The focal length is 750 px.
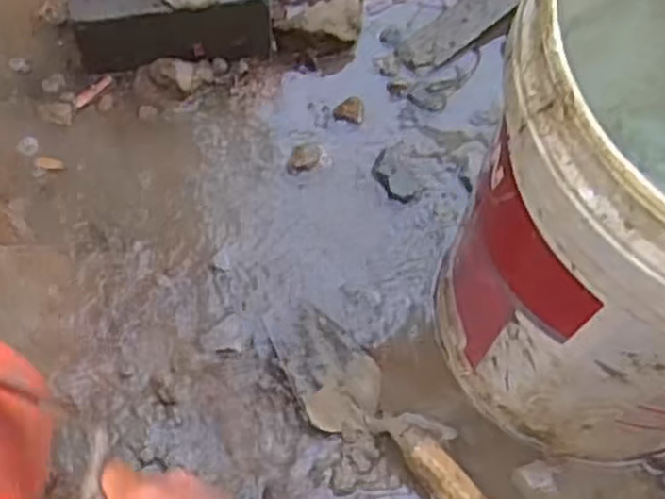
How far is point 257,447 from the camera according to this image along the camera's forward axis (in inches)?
25.62

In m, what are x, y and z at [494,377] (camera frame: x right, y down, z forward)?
(0.131, 0.106, 0.631)

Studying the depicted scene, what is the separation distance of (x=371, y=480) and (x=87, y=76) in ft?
1.707

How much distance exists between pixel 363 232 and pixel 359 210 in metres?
0.024

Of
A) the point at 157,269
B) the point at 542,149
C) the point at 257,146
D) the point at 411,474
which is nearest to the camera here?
the point at 542,149

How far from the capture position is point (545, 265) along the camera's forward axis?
0.479 m

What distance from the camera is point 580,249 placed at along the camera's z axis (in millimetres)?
422

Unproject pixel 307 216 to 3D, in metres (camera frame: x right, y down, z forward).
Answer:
(-0.027, -0.032, 0.763)

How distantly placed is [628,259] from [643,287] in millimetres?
21

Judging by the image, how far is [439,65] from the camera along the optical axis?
2.815ft

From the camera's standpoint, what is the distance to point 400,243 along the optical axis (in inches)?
29.84

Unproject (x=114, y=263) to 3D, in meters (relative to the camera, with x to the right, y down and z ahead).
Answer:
(-0.212, 0.013, 0.718)

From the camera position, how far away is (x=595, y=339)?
1.581 feet

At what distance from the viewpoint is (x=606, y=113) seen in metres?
0.615

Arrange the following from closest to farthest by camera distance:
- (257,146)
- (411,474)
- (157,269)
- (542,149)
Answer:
1. (542,149)
2. (411,474)
3. (157,269)
4. (257,146)

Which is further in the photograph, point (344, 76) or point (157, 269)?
point (344, 76)

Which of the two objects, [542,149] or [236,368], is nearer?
[542,149]

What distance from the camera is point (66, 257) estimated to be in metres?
0.717

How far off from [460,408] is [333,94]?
36.0cm

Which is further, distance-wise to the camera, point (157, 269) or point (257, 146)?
point (257, 146)

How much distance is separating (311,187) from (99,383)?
0.289 m

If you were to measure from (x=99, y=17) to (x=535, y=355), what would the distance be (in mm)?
527

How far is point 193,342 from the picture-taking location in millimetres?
690
